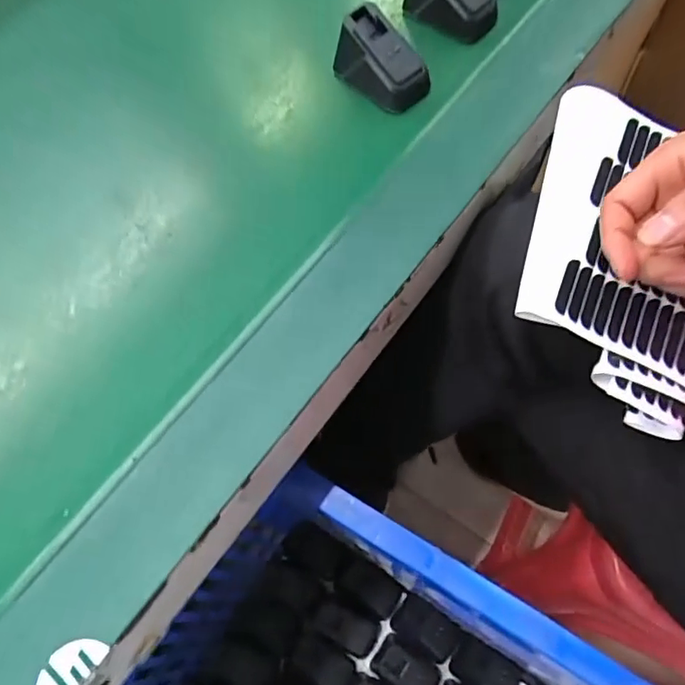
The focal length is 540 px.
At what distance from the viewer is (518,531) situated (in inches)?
31.55

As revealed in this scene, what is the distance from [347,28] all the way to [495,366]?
258 mm

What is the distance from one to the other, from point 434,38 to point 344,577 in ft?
1.697

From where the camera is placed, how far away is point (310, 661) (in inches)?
21.29

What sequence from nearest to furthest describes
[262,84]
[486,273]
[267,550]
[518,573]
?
[486,273]
[267,550]
[518,573]
[262,84]

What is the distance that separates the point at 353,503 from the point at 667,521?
0.770 feet

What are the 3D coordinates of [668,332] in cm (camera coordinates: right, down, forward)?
(19.7, -0.6, 31.3)

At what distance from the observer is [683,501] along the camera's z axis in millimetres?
371

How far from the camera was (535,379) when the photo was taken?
0.389m

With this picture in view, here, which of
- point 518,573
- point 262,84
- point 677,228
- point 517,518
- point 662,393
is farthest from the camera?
point 262,84

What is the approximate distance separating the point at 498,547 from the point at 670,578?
485mm

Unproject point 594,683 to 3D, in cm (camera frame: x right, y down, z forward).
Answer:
(14.7, 19.9, 29.7)

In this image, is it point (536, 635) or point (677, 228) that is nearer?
point (677, 228)

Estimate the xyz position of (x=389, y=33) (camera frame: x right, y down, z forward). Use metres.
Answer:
(0.034, -0.215, 0.388)

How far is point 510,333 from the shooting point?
1.213 feet

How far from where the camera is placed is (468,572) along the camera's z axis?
0.335 m

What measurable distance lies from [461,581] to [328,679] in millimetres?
289

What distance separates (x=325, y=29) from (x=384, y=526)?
0.808 meters

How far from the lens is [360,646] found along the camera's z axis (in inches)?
21.62

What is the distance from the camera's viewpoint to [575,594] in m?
0.552

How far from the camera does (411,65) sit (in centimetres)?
38.4

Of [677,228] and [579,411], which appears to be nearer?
[677,228]

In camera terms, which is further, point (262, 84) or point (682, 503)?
point (262, 84)
